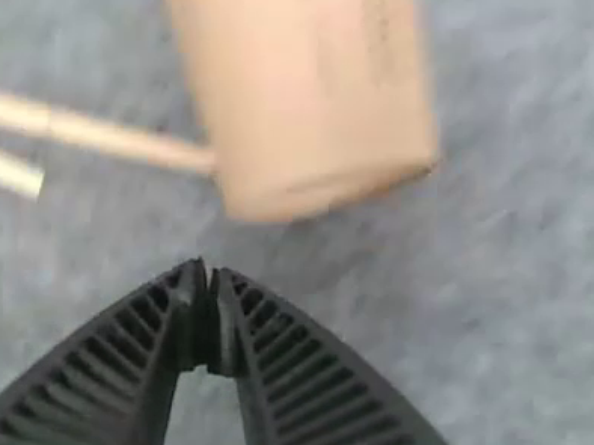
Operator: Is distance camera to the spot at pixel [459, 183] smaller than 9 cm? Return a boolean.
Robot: false
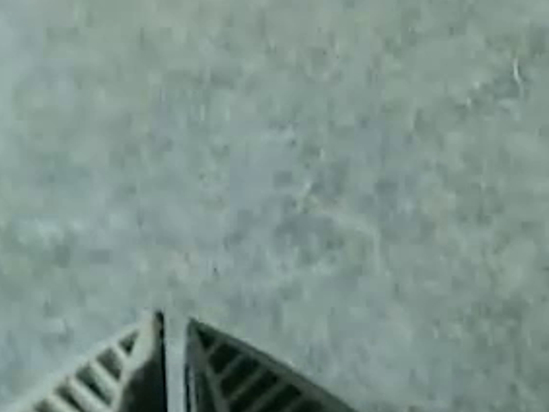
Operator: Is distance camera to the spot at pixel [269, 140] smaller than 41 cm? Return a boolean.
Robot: true
